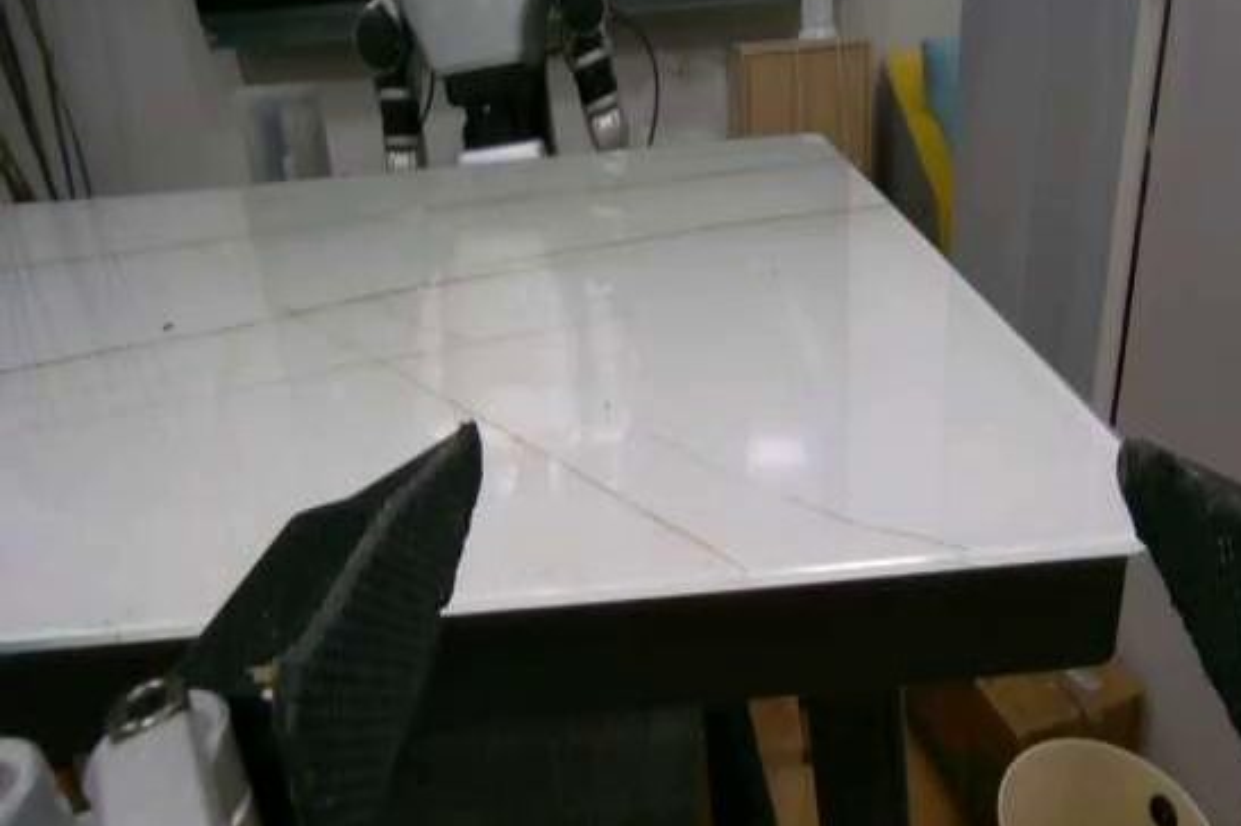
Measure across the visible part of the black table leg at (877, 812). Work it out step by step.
Physical size ≈ 4.4 cm
Edges: (821, 818), (909, 810)
Size in pixels = √((909 - 821)² + (818 - 810)²) = 88 px
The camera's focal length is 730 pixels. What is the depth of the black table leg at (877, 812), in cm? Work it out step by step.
Distance from the camera = focal length · physical size / size in pixels = 730 · 4.4 / 88 = 36.5 cm
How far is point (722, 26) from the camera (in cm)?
229.5
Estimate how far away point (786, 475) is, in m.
0.270
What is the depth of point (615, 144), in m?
1.076
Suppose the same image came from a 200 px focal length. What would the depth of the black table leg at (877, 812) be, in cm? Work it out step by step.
Distance from the camera = focal length · physical size / size in pixels = 200 · 4.4 / 88 = 10.0 cm
